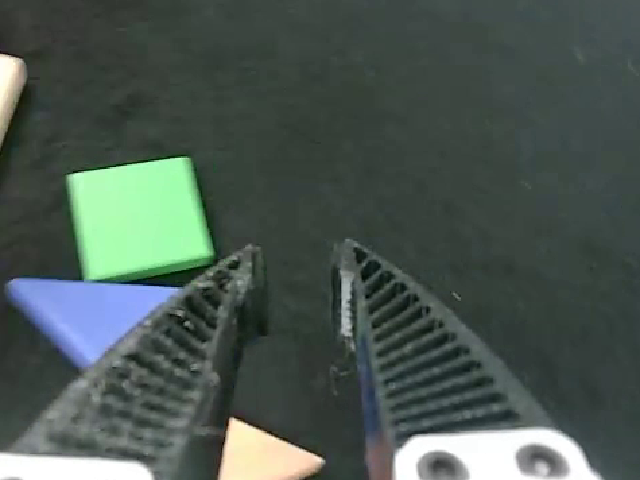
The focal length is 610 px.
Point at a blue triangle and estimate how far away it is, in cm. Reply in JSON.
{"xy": [82, 316], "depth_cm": 16.3}
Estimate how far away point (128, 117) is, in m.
0.21
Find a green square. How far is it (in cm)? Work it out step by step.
Position in the image: (139, 221)
Edge pixels: (76, 230), (202, 209)
Span in the image = sqrt((202 - 76)^2 + (230 - 209)^2) = 128 px
Actual span: about 3.7 cm
Depth = focal length * actual span / span in the image = 610 * 3.7 / 128 = 17.6 cm
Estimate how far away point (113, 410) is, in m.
0.09
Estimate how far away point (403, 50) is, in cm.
25.7
